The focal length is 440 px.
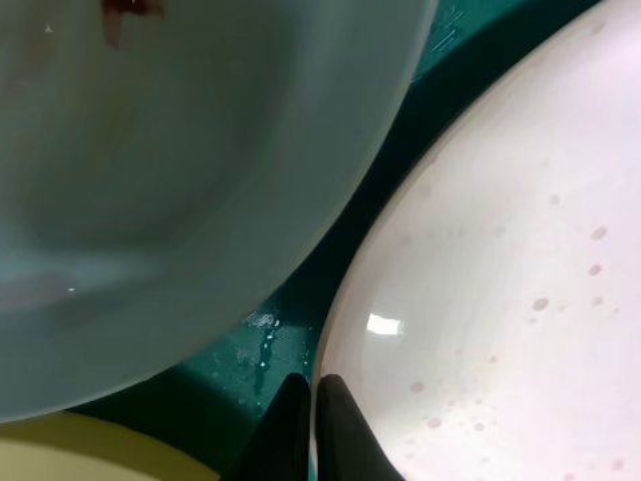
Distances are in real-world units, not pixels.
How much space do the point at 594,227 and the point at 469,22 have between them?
0.184 ft

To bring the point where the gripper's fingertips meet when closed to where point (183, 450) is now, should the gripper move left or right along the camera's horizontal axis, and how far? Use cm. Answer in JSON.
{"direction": "left", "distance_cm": 3.7}

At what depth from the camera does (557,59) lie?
8.3 centimetres

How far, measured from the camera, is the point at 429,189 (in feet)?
0.30

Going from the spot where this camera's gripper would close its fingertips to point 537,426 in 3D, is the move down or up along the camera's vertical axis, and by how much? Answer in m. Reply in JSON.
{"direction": "down", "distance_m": 0.022}

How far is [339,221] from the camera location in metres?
0.10

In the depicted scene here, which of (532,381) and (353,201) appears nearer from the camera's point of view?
(353,201)

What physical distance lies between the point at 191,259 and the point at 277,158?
0.03 meters

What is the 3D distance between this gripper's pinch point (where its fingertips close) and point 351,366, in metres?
0.02

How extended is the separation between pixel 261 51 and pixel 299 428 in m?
0.07

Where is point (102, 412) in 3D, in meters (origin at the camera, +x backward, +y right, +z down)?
(-0.114, -0.059, 0.046)

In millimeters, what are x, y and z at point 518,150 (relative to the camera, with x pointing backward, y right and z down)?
(-91, 42, -19)

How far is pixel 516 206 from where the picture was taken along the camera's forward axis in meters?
0.10

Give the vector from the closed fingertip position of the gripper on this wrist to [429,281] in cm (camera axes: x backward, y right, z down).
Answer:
(-0.7, 2.8, -2.4)

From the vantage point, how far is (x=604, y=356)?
4.75 inches

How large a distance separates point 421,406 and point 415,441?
0.01m

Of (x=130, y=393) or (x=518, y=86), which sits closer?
(x=518, y=86)

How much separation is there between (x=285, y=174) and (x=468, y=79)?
4.0 cm

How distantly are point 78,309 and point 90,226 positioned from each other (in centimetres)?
2.0

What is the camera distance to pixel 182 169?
87 millimetres

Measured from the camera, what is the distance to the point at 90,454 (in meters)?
0.10

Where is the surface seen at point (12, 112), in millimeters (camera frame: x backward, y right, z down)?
(-79, -57, -24)

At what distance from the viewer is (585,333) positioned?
0.380 ft

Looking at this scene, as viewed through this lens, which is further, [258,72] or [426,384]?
[426,384]

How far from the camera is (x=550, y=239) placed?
0.10 m
